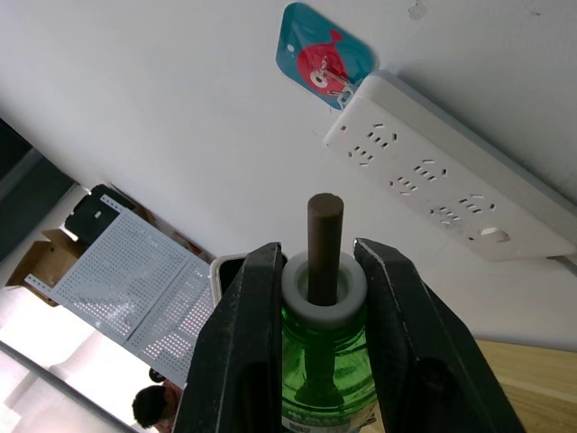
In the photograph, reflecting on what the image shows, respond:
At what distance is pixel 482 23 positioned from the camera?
184 mm

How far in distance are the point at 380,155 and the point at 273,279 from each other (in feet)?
0.691

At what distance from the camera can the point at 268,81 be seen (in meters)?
0.323

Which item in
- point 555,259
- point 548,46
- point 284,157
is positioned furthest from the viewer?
point 284,157

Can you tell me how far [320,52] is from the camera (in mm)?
254

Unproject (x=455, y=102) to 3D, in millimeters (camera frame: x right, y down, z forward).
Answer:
(110, -74, 228)

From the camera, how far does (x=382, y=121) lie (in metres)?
0.238

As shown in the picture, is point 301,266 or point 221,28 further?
point 221,28

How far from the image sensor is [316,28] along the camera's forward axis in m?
0.240

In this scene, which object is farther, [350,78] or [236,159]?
[236,159]

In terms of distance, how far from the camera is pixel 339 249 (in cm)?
8.0

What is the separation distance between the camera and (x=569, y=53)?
17.2 centimetres

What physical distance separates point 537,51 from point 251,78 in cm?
23.0

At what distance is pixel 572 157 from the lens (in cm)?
21.4

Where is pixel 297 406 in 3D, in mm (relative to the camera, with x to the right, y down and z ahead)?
(3, 49, 91)

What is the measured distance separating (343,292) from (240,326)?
0.030m

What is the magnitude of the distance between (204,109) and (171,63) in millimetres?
67

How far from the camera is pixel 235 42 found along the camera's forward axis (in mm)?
304

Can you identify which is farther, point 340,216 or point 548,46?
point 548,46

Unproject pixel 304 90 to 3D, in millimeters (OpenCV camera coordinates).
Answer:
(15, -107, 303)

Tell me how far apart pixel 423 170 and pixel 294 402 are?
20.3cm

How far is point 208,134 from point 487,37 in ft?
1.253

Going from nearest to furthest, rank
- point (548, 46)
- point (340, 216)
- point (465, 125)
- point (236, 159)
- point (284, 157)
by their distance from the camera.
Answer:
1. point (340, 216)
2. point (548, 46)
3. point (465, 125)
4. point (284, 157)
5. point (236, 159)
